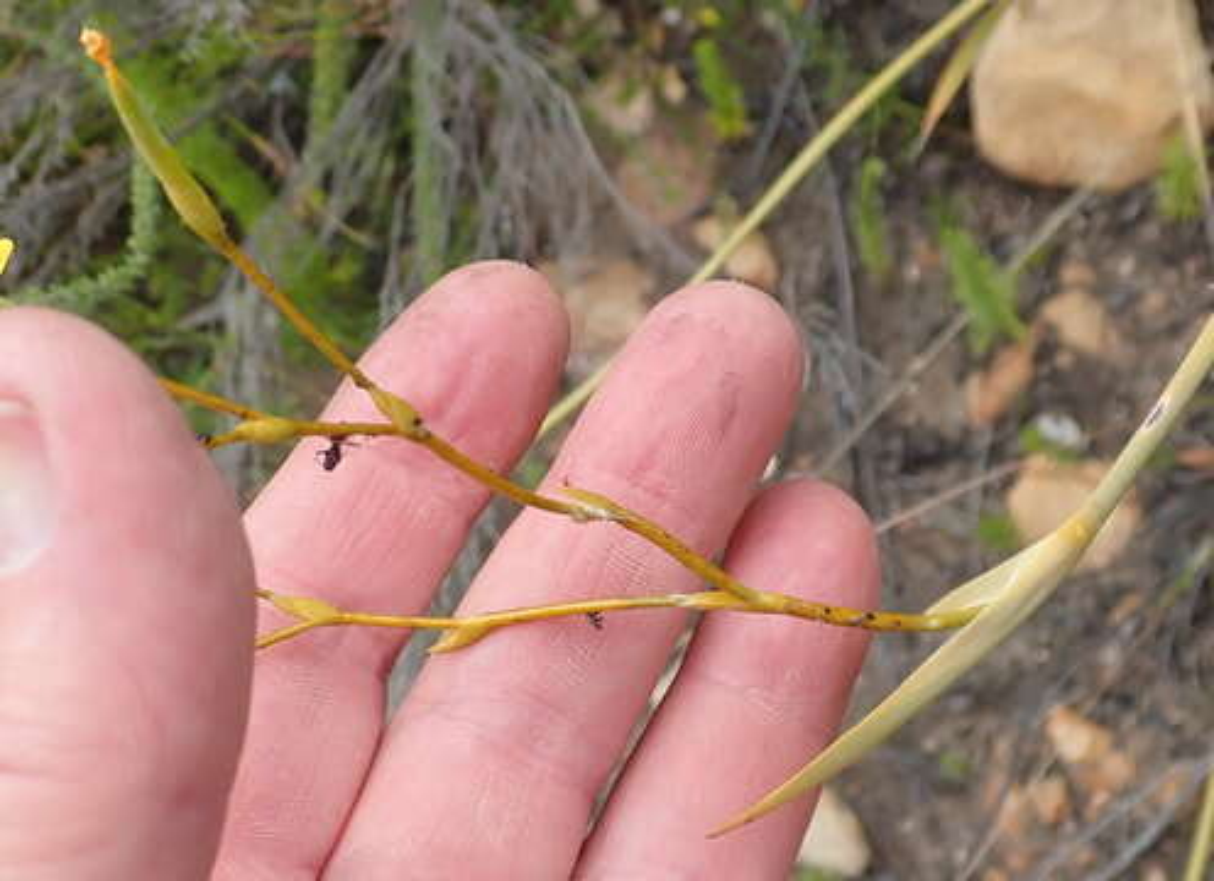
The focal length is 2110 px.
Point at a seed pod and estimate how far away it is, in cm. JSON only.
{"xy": [157, 150], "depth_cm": 17.5}
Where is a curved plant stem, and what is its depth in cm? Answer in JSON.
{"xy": [566, 505], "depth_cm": 20.6}
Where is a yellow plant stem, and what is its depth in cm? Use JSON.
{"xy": [405, 412], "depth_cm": 19.1}
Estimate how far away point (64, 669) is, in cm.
17.8
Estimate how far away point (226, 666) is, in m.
0.185
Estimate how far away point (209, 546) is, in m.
0.182
